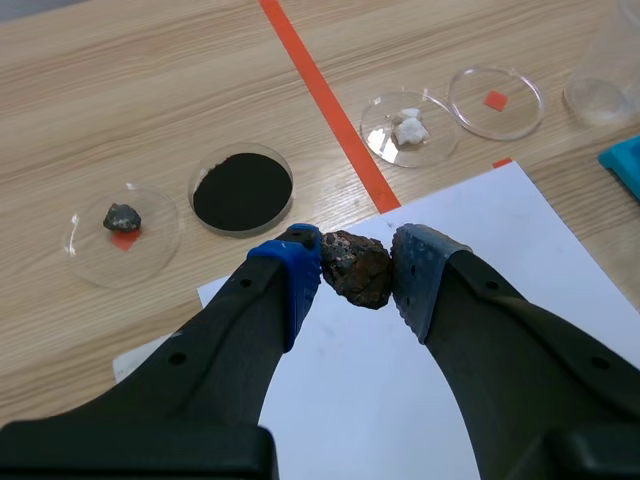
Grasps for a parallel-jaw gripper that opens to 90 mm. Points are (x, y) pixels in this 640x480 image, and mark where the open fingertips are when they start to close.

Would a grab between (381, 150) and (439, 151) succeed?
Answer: No

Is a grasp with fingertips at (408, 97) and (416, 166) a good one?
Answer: Yes

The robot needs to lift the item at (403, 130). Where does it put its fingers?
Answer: [[380, 129], [436, 131]]

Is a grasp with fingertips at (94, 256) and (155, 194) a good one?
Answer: Yes

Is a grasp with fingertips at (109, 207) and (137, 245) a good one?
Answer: Yes

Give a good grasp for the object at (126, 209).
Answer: [[101, 244], [150, 207]]

